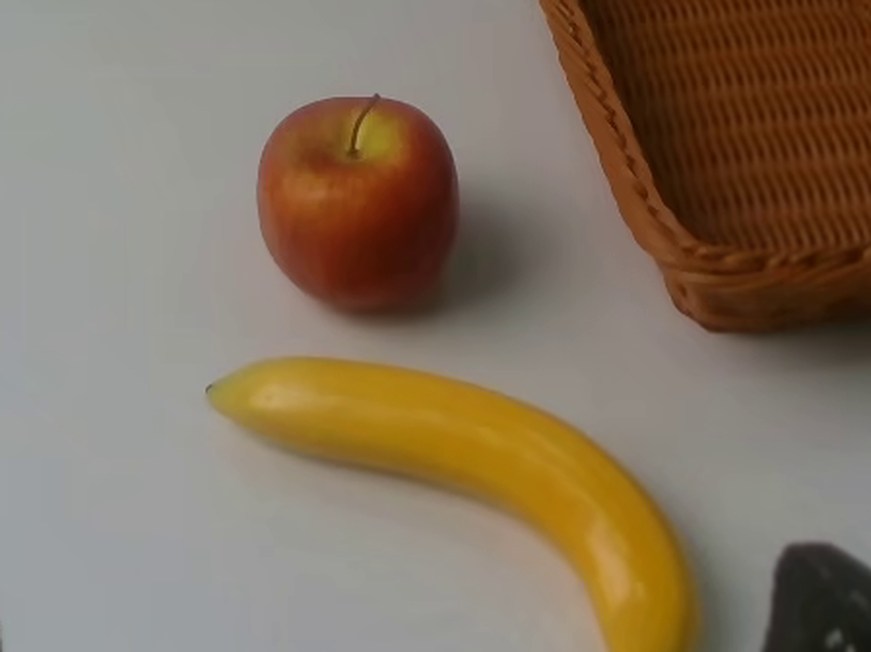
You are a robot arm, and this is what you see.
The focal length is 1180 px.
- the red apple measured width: 77 mm
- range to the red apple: 430 mm
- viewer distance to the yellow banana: 408 mm
